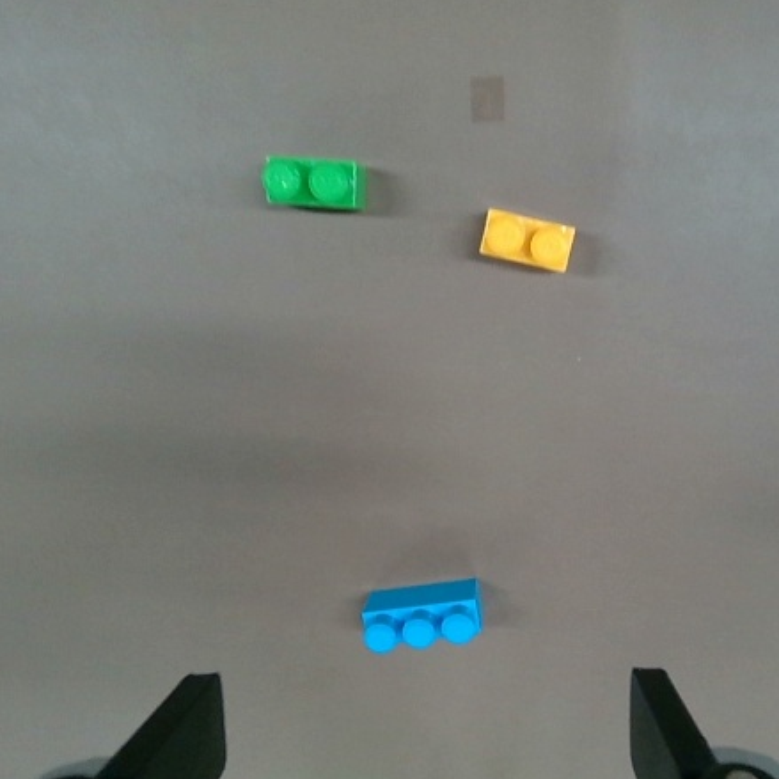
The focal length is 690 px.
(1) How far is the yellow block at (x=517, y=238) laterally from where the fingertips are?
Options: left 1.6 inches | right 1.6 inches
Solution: right 1.6 inches
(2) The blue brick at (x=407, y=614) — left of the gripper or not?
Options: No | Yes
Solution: Yes
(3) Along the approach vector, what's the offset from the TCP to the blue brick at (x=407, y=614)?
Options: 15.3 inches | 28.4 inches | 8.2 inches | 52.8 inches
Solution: 15.3 inches
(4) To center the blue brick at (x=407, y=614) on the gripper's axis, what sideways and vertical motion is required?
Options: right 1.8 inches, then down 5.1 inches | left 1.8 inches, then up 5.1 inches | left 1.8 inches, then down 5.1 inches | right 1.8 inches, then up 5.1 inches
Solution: left 1.8 inches, then down 5.1 inches
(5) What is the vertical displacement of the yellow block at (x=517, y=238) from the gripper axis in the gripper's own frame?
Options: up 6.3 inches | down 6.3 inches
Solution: up 6.3 inches
